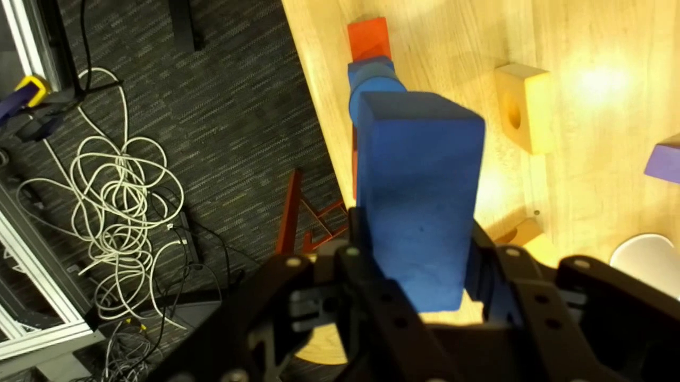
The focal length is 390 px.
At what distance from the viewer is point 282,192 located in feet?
5.100

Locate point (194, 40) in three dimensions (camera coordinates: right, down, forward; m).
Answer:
(-0.490, -0.508, 1.313)

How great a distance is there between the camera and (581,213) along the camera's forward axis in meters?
0.490

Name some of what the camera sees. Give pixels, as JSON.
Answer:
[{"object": "blue cylinder", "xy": [374, 85]}]

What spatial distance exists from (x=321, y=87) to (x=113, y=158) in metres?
1.336

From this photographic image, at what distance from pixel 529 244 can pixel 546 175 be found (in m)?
0.086

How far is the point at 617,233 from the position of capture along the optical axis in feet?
1.644

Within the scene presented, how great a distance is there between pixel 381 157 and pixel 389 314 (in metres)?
0.065

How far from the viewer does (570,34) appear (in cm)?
40.2

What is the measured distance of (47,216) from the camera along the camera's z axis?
1564 millimetres

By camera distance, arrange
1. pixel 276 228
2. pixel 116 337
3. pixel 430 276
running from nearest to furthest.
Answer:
pixel 430 276
pixel 276 228
pixel 116 337

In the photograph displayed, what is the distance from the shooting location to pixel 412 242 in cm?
15.0

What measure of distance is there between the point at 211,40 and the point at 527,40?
1.163m

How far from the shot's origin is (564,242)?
20.04 inches

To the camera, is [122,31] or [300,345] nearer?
[300,345]

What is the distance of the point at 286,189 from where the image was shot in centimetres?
154.8

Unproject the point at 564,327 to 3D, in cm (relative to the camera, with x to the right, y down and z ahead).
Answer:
(5.0, 3.0, 8.6)

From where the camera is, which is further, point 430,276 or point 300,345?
point 430,276
